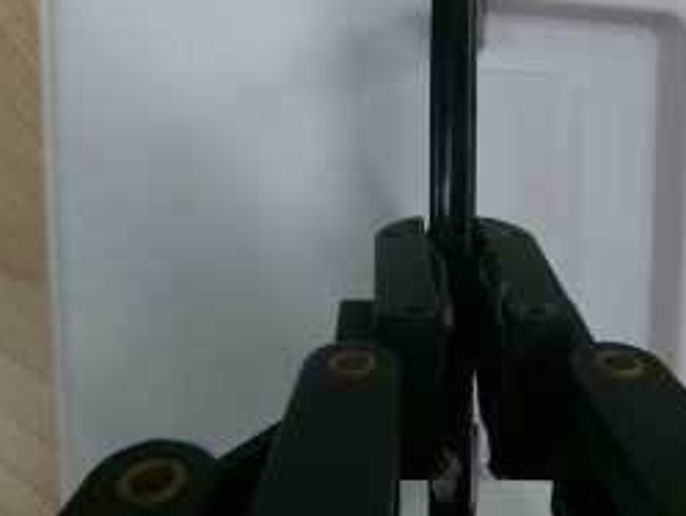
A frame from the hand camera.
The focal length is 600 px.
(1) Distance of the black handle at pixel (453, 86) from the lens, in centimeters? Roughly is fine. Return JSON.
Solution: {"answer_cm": 9}
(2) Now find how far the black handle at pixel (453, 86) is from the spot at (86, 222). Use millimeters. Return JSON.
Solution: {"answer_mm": 99}
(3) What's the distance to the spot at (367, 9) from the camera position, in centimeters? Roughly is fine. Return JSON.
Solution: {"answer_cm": 13}
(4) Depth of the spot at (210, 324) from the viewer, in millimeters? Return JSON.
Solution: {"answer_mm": 155}
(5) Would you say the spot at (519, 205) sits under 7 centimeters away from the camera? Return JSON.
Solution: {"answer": false}
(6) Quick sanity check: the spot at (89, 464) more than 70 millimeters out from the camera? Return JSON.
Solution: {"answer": true}
